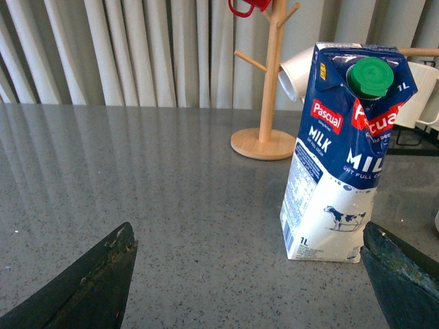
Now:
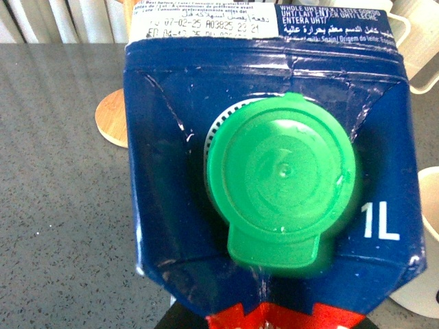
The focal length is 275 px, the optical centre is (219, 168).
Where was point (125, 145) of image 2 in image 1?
[252, 156]
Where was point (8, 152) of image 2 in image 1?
[181, 154]
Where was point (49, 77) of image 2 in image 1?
[196, 123]
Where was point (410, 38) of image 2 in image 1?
out of view
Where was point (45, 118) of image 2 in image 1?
[198, 142]
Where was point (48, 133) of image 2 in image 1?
[201, 149]
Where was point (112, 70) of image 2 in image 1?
[233, 122]
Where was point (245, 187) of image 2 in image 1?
[366, 77]
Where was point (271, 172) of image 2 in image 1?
[374, 74]
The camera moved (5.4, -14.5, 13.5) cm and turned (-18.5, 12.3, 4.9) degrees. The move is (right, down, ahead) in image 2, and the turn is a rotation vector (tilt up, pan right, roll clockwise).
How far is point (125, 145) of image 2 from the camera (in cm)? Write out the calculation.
Match in image 1: (252, 156)
Lens distortion: small
Corrected for the turn = (252, 156) rotated by (18.5, -12.3, -4.9) degrees = (187, 62)
Disparity in y = 62 − 145 = -83 px
Pixels from centre = 62 − 168 = -106 px
Depth = (focal length × move down − pixels from centre × move ahead) / disparity = (275 × (-14.5) − (-106) × 13.5) / (-83) = (-3987.5 − (-1431)) / (-83) = -2556.5 / (-83) = 30.8 cm
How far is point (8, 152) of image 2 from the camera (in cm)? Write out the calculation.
Match in image 1: (181, 154)
Lens distortion: small
Corrected for the turn = (181, 154) rotated by (18.5, -12.3, -4.9) degrees = (107, 63)
Disparity in x = 107 − 8 = 99 px
Pixels from centre = 107 − 219 = -112 px
Depth = (focal length × move right − pixels from centre × move ahead) / disparity = (275 × 5.4 − (-112) × 13.5) / 99 = (1485 − (-1512)) / 99 = 2997 / 99 = 30.3 cm
